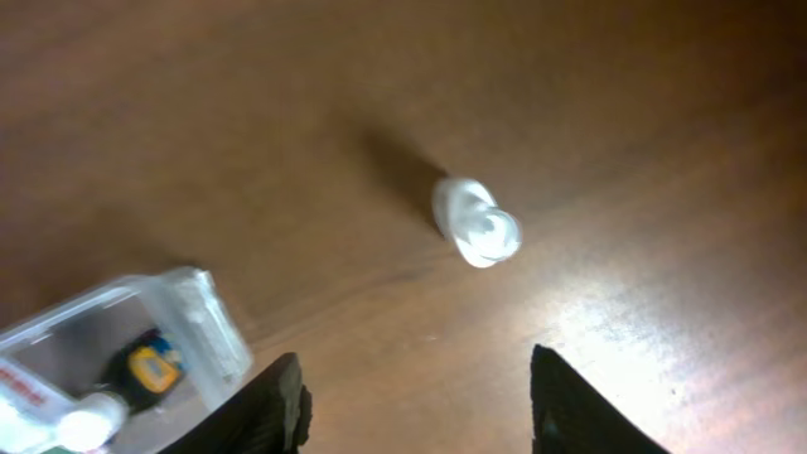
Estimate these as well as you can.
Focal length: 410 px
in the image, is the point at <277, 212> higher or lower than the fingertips higher
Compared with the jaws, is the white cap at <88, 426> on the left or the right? left
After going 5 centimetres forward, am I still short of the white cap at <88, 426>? yes
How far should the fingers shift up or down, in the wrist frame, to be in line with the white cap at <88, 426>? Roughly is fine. down: 15 centimetres
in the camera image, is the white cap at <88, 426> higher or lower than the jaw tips lower
